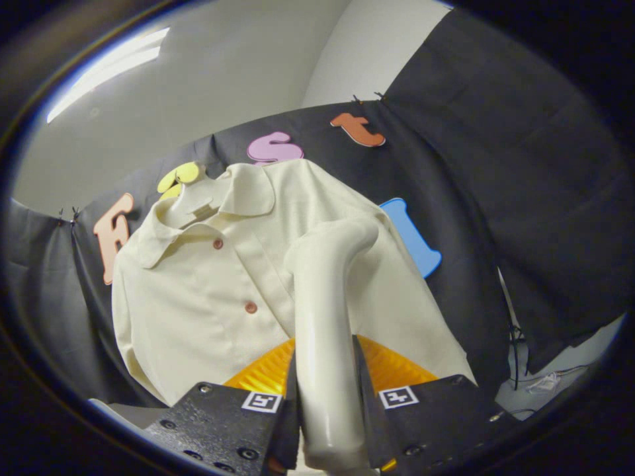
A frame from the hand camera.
| the shirt at (194,290) depth (mm) | 222 |
| the spot at pixel (318,177) depth (mm) | 324 |
| the spot at pixel (346,377) depth (mm) | 85 |
| the spot at pixel (242,220) depth (mm) | 267 |
| the spot at pixel (269,110) depth (mm) | 2134 |
| the spot at pixel (239,333) depth (mm) | 204 |
| the spot at pixel (403,203) z-depth (mm) | 684 |
| camera range to the spot at pixel (190,182) (mm) | 314 |
